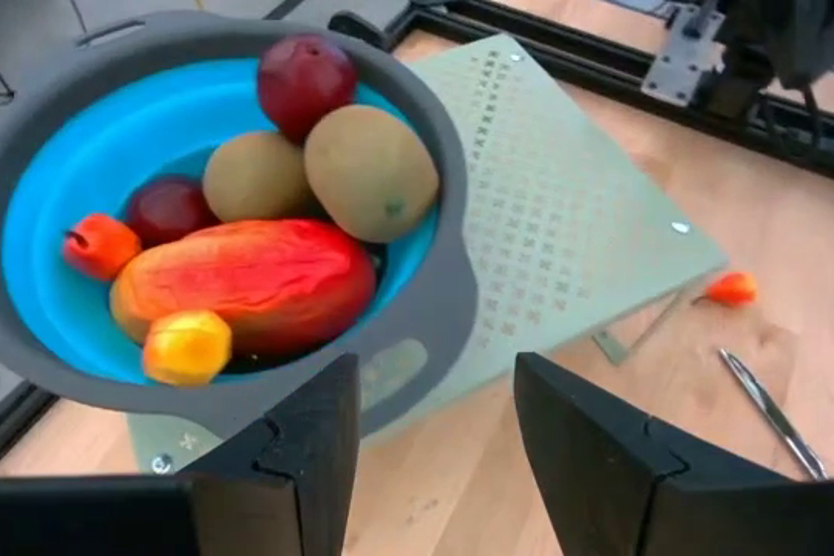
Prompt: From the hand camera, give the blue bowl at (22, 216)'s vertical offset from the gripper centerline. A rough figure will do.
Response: 1 centimeter up

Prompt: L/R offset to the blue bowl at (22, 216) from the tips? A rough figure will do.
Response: 17 centimeters left

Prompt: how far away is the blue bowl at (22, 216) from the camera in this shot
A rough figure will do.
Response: Approximately 21 centimeters

